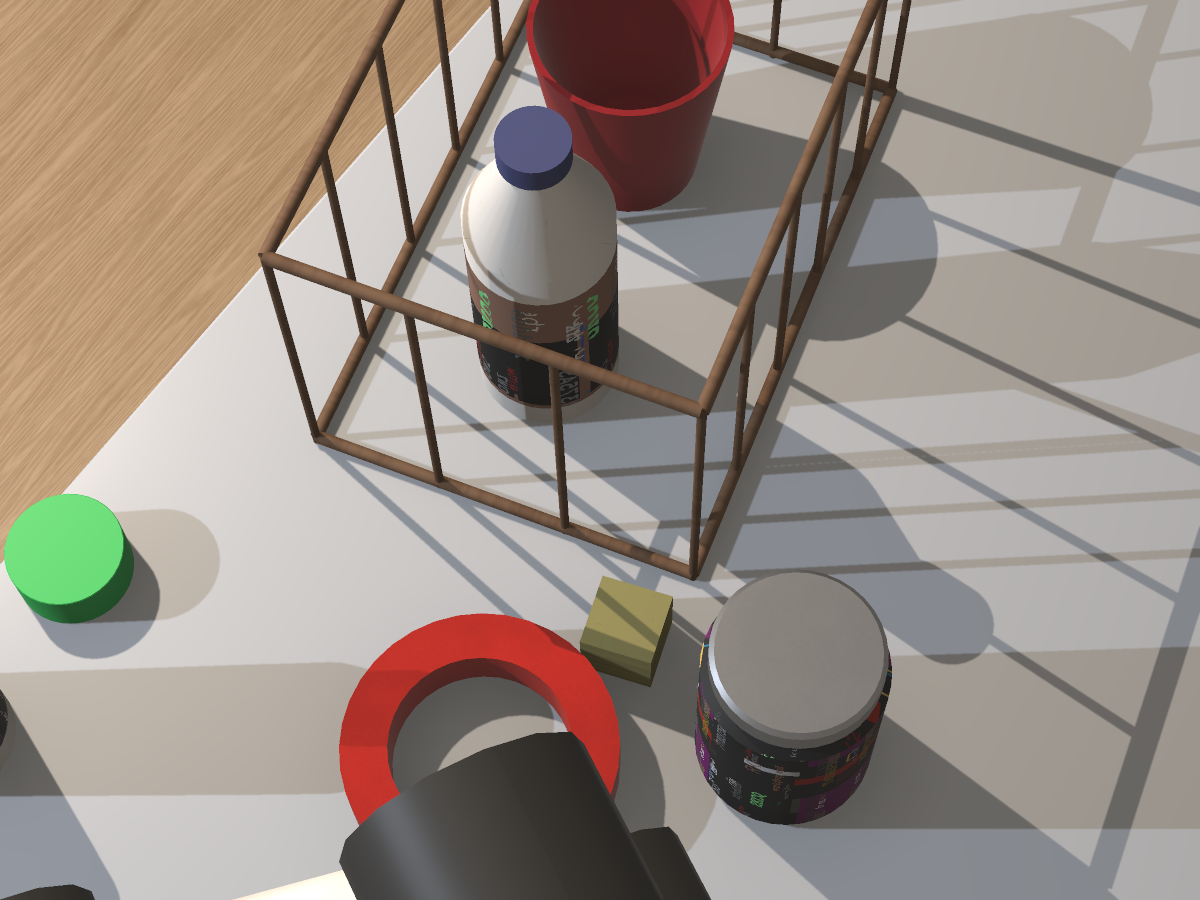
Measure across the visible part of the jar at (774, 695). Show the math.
True size ≈ 7.2 cm
Edge pixels: (698, 690), (886, 703)
Size in the image = √((886 - 698)² + (703 - 690)²) = 188 px
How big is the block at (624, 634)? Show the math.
True size ≈ 4.1 cm
Edge pixels: (611, 675), (640, 587)
Size in the image = √((640 - 611)² + (675 - 587)²) = 93 px
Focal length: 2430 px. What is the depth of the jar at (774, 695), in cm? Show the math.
Depth = focal length × true size / size in the image = 2430 × 7.2 / 188 = 93.1 cm
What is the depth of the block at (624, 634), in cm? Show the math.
Depth = focal length × true size / size in the image = 2430 × 4.1 / 93 = 107.1 cm
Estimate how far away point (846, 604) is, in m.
0.925
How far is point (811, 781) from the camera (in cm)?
94.7
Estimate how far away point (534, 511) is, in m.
1.060
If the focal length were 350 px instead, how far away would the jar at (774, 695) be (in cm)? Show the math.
Depth = focal length × true size / size in the image = 350 × 7.2 / 188 = 13.4 cm
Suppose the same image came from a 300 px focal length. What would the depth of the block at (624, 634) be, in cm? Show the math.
Depth = focal length × true size / size in the image = 300 × 4.1 / 93 = 13.2 cm
